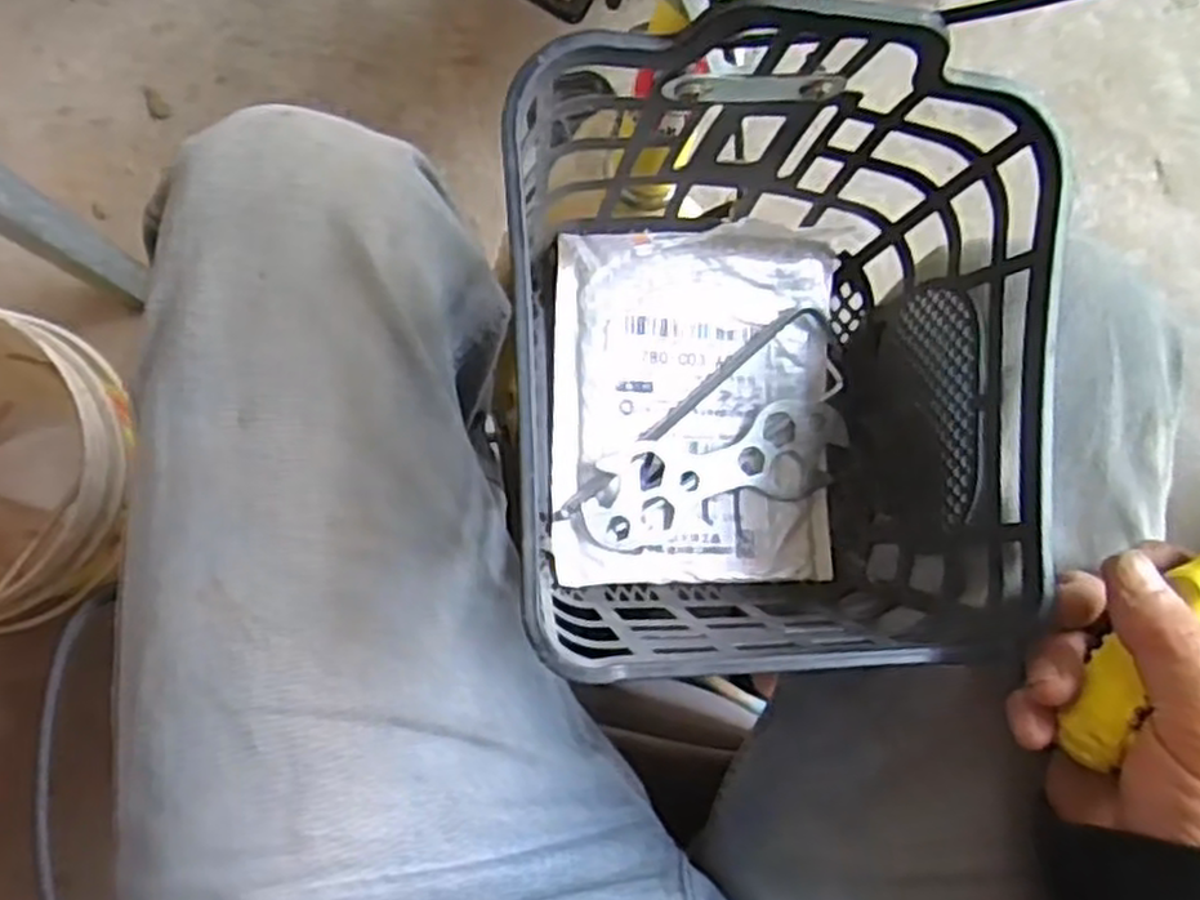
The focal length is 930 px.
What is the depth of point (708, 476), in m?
0.414
